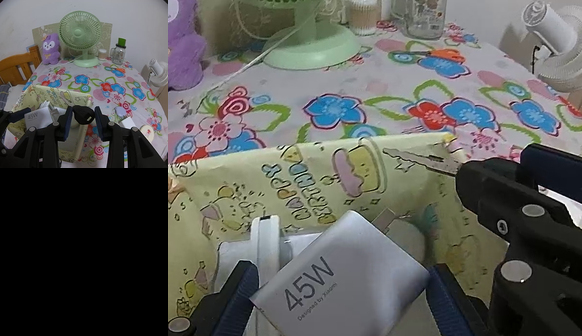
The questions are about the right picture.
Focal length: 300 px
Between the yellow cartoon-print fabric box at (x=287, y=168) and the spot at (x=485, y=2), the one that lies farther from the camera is the spot at (x=485, y=2).
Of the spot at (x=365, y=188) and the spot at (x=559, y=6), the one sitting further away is the spot at (x=559, y=6).
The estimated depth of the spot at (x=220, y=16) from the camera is 451 mm.
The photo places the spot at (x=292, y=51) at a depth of 440 mm.
